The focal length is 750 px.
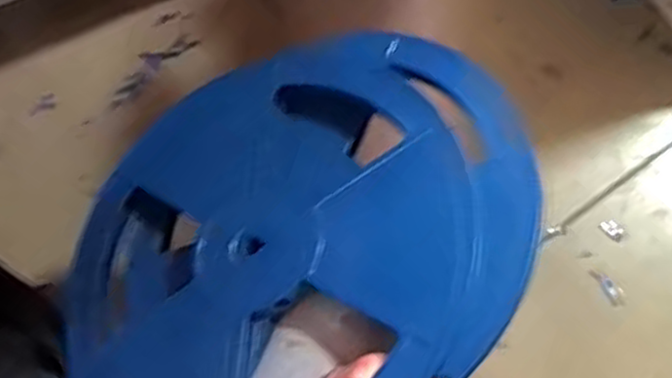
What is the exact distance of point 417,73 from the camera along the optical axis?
1.913 feet

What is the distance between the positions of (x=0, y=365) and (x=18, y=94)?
545 millimetres

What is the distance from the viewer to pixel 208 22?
3.425ft

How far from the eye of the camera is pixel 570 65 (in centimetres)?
103.2

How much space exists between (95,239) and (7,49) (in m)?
0.496

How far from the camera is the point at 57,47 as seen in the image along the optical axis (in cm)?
102.3

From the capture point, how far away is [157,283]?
0.590m

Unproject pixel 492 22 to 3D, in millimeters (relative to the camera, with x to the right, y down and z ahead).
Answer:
(222, -236, 1045)

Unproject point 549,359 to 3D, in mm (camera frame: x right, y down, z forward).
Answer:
(271, 214, 938)

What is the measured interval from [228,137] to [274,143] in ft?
0.145

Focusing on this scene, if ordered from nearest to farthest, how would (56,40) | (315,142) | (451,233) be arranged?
(451,233) < (315,142) < (56,40)

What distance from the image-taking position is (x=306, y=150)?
576mm

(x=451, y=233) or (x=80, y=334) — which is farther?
(x=80, y=334)

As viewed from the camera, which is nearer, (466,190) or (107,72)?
(466,190)

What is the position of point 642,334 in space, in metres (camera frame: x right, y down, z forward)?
(0.394, 0.186, 0.946)

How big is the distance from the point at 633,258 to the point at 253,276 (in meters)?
0.622

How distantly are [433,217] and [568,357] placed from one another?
53.1cm

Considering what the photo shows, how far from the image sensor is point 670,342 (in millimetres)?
945

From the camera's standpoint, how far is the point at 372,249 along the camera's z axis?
0.509 meters

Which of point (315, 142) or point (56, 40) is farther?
point (56, 40)

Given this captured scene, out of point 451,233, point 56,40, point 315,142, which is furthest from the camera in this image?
point 56,40

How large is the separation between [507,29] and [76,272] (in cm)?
69.0

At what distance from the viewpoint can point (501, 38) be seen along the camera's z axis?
1.043 meters
